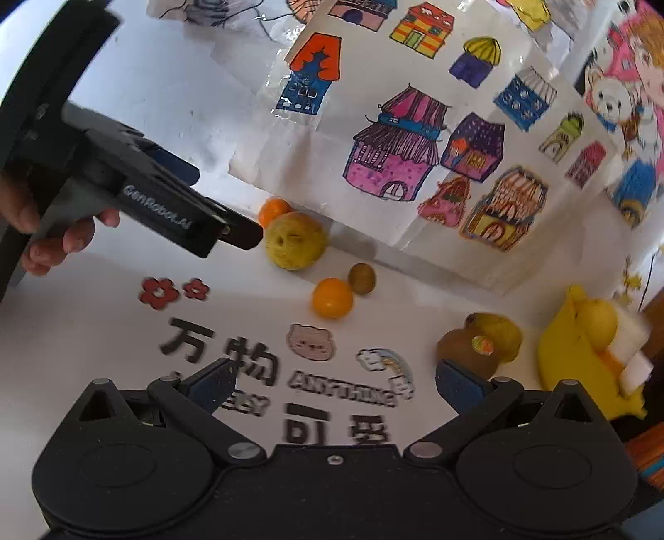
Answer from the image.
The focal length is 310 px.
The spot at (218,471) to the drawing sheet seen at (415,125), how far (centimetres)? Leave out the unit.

27.6

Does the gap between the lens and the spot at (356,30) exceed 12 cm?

yes

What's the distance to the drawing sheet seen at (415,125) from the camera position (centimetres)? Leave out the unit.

24.0

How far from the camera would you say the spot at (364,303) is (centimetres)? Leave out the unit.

29.6

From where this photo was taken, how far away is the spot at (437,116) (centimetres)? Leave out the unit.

23.2

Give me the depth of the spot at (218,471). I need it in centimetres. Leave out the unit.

5.0

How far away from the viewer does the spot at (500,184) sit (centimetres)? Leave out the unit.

27.0

